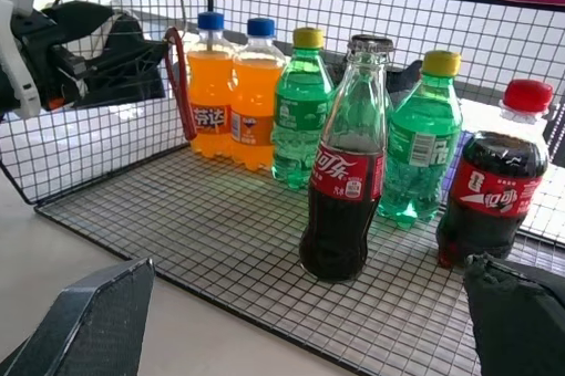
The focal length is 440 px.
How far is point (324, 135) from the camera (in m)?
0.31
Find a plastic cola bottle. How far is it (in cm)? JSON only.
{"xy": [494, 176], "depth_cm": 31.1}
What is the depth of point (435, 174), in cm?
38.2
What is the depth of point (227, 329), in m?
0.30
